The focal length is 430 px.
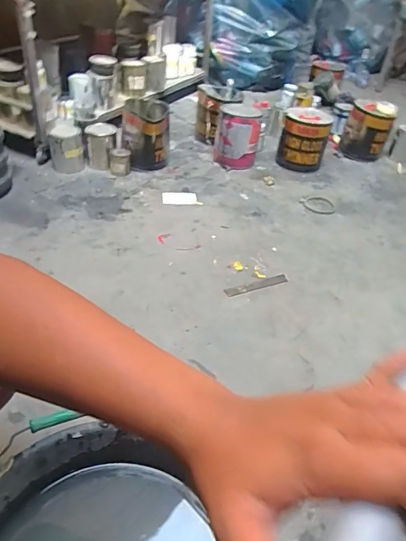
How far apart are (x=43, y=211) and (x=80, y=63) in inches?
29.73

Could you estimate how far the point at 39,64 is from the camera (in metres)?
1.446

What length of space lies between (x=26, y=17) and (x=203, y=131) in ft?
2.459

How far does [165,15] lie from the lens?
2.104m

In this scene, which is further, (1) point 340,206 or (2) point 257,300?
(1) point 340,206

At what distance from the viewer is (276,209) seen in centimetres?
141.5

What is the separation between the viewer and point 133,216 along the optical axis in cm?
130.7

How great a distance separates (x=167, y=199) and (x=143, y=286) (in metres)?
0.470

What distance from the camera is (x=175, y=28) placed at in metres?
2.111

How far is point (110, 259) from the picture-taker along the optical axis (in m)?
1.130

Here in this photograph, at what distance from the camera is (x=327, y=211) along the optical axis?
1422mm

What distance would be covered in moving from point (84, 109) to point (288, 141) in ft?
2.588

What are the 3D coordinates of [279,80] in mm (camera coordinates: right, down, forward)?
(439, -1093, 2460)

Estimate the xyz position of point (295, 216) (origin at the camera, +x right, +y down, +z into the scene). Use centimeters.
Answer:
(30.1, -17.7, 139.2)

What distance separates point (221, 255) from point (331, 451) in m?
0.967

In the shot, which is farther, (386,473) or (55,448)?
(55,448)

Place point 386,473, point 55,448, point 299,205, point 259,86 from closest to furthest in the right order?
point 386,473
point 55,448
point 299,205
point 259,86

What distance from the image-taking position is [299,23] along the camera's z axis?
2183 mm

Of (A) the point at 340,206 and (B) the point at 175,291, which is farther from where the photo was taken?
(A) the point at 340,206

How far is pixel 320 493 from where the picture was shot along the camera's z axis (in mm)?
214

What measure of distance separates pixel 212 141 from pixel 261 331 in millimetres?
996

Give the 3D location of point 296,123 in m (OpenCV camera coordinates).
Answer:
(0.343, -0.541, 1.573)

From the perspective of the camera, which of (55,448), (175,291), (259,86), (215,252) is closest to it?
(55,448)
